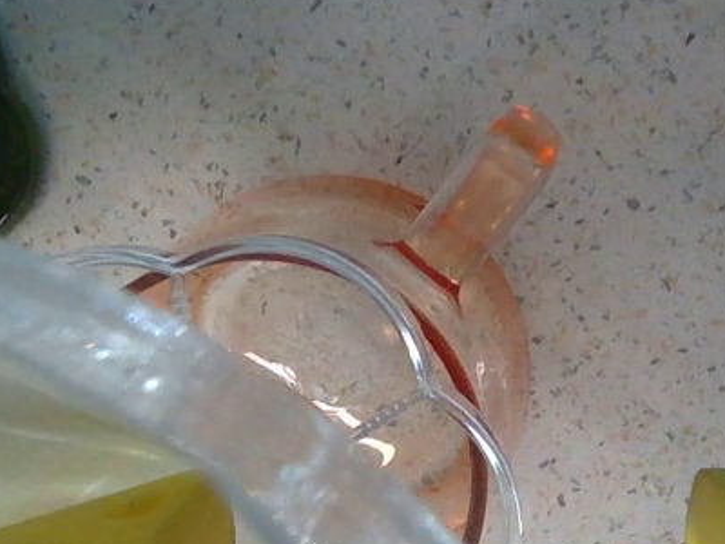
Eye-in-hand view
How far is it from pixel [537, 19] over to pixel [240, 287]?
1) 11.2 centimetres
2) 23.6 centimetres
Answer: 1
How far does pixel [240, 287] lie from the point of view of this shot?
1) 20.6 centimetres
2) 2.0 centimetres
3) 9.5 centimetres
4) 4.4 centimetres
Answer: 1
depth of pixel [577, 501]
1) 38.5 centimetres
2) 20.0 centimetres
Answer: 2
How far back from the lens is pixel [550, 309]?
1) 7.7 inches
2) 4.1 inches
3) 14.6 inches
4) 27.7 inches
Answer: 1
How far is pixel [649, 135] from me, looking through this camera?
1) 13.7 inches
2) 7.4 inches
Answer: 2
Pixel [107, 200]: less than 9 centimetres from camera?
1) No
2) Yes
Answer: 1
